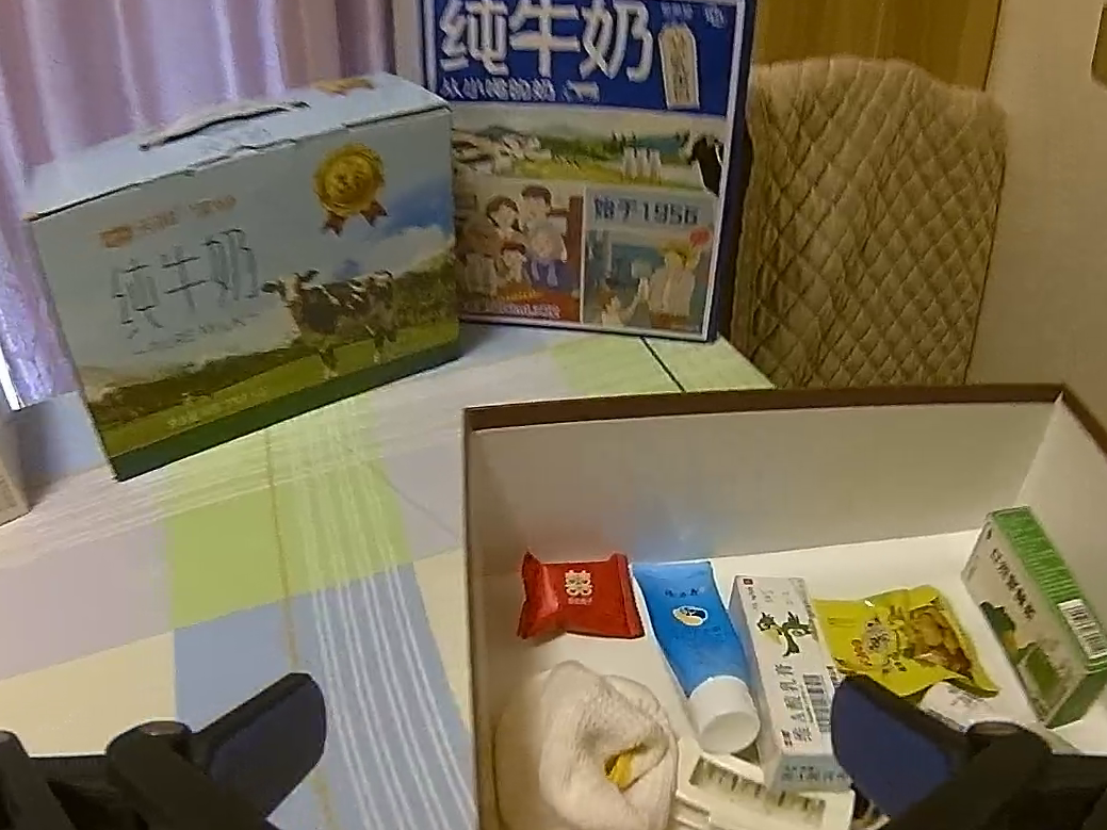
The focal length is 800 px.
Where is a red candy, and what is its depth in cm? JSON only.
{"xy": [568, 598], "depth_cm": 40.0}
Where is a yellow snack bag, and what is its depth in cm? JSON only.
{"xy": [906, 640], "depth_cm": 38.6}
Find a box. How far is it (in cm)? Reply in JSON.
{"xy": [242, 265], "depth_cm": 44.8}
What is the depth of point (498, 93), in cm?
50.0
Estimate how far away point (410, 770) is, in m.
0.353
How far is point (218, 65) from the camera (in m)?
1.107
